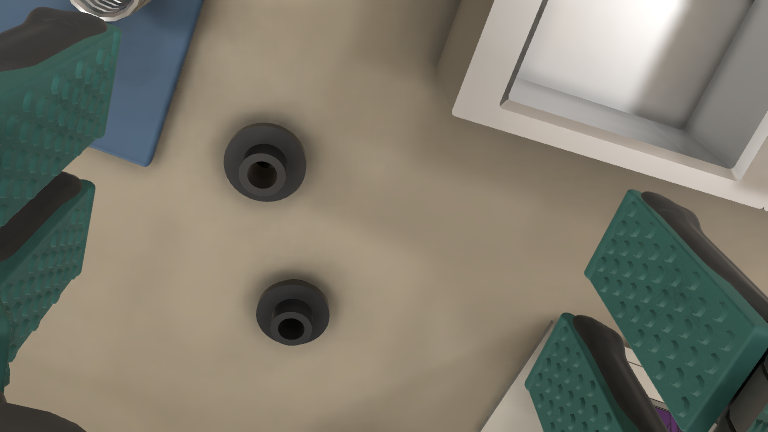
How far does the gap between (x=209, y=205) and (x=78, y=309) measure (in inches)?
3.28

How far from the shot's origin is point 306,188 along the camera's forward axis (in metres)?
0.292

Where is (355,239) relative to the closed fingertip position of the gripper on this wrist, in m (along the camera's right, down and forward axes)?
(-0.006, 0.005, 0.176)

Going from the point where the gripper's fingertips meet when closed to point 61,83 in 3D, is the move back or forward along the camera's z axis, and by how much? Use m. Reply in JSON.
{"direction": "back", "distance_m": 0.034}

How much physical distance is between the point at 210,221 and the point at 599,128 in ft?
0.539

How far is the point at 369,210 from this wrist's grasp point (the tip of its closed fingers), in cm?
17.0

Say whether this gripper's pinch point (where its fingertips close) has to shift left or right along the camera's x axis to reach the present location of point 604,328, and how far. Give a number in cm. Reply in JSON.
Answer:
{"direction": "right", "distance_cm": 5.2}

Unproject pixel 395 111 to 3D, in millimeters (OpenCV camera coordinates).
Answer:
(5, -42, 278)

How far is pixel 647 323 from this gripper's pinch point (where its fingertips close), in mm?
54

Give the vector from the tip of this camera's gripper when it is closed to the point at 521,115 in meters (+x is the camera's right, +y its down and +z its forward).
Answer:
(0.051, -0.039, 0.098)

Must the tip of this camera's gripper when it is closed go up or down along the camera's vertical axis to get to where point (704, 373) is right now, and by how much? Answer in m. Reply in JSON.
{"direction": "down", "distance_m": 0.017}

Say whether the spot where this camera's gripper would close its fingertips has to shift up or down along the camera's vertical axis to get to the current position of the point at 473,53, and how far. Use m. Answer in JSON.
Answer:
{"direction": "up", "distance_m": 0.057}

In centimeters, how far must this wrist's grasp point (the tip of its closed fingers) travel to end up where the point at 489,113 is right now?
11.2

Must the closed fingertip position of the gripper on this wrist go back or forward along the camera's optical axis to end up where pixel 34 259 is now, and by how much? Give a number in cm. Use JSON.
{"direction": "back", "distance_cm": 2.3}

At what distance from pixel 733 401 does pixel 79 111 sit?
4.32 inches

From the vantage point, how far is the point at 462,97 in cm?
22.3

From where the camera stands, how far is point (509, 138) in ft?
0.938

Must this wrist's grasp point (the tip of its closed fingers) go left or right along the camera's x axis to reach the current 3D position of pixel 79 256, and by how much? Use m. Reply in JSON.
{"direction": "left", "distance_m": 0.052}

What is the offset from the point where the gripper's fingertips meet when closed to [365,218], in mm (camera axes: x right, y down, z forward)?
(-2, -5, 171)

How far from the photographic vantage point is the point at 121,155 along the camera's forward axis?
0.273 meters
